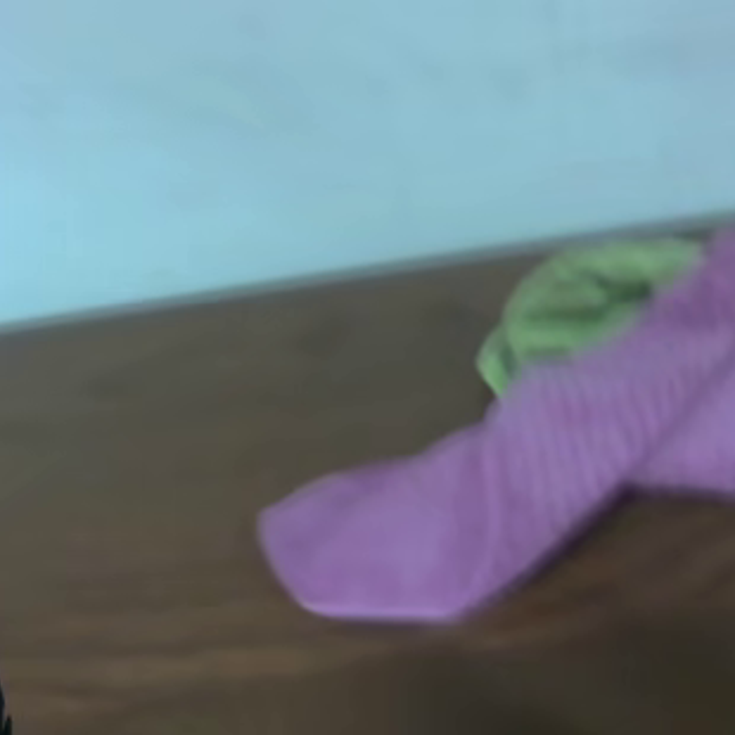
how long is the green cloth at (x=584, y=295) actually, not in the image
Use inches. The longest side of the green cloth at (x=584, y=295) is approximately 4.7 in.
